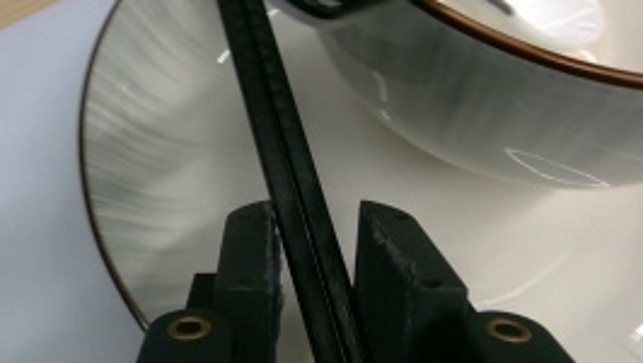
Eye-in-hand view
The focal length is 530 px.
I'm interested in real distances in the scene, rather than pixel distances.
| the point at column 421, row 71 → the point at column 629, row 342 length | 8.5cm |
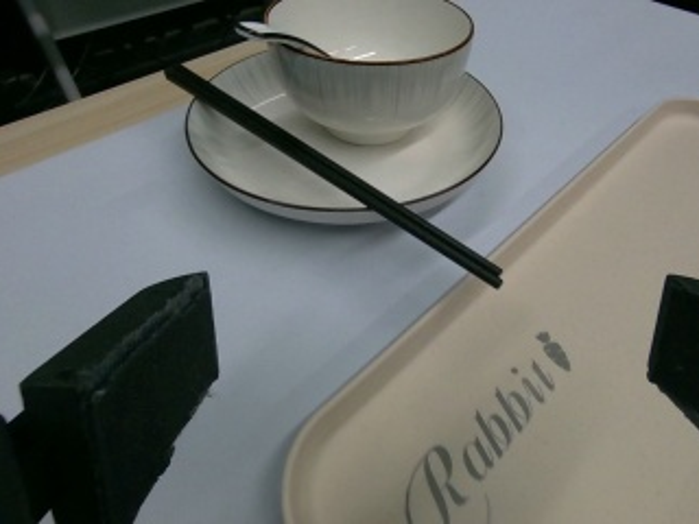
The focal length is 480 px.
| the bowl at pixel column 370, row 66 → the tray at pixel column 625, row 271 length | 16.3cm |
